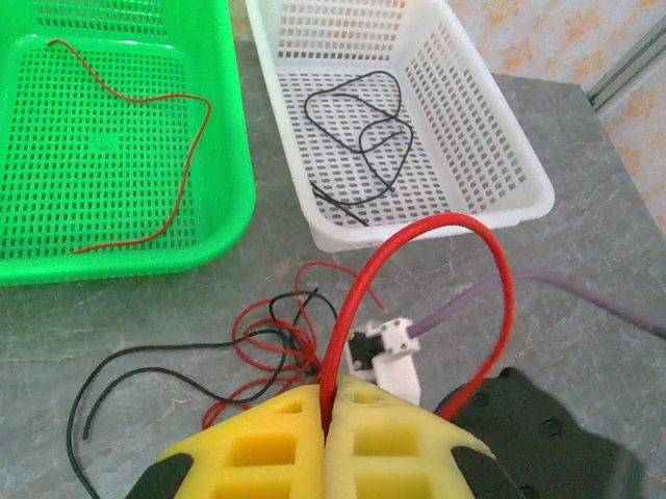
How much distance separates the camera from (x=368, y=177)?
48.8 cm

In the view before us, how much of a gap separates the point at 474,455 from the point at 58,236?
0.409 meters

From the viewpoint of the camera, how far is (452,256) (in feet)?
1.560

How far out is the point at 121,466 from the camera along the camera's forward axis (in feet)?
1.014

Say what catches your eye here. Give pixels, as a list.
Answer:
- curled black cable [387, 177]

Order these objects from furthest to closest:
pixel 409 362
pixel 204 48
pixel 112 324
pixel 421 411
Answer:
pixel 204 48, pixel 112 324, pixel 409 362, pixel 421 411

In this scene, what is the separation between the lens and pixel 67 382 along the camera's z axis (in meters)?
0.325

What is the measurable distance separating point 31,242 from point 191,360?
181mm

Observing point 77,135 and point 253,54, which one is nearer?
point 77,135

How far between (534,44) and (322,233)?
1.762 ft

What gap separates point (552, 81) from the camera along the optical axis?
2.283ft

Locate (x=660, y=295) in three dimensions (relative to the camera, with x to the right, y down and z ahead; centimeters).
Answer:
(43.4, 5.9, 52.9)

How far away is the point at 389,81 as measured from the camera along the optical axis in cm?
57.6

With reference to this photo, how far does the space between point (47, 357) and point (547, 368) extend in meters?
0.481

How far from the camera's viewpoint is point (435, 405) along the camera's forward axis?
1.280 feet

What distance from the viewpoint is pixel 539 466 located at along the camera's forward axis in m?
0.142

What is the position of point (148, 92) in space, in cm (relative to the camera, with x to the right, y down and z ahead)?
(-20.6, -18.2, 46.7)

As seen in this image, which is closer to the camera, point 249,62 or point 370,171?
point 370,171
